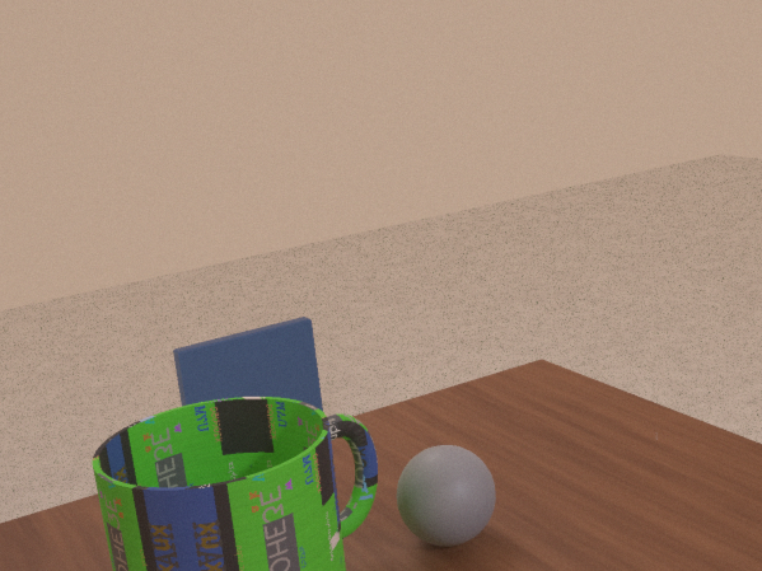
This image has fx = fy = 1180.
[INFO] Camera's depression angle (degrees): 15
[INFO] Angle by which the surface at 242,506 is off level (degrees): 90
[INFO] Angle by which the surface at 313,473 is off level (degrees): 89
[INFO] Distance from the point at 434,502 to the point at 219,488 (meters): 0.11
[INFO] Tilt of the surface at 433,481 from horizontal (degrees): 49
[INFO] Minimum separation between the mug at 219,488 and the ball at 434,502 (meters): 0.01
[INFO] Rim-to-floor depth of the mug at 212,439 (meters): 0.07
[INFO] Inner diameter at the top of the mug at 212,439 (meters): 0.09
